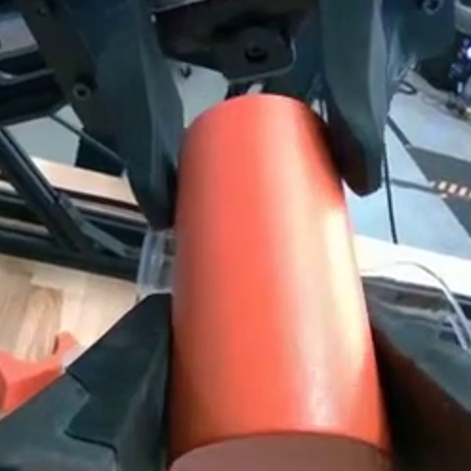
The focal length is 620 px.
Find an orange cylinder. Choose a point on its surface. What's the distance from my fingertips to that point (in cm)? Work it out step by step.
Where the fingertips would meet: at (263, 321), depth: about 10.9 cm
Orange cylinder: at (277, 414), depth: about 7.4 cm
Ahead = object depth - fingertip depth = 7.4 - 10.9 = -3.5 cm
Right of the fingertips: about -0.2 cm
Down from the fingertips: about 0.5 cm
Distance = sqrt(ahead^2 + right^2 + down^2) = sqrt((-3.5)^2 + (-0.2)^2 + 0.5^2) = 3.5 cm
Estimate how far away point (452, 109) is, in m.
4.677
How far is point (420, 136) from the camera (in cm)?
394.6
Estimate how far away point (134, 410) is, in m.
0.067
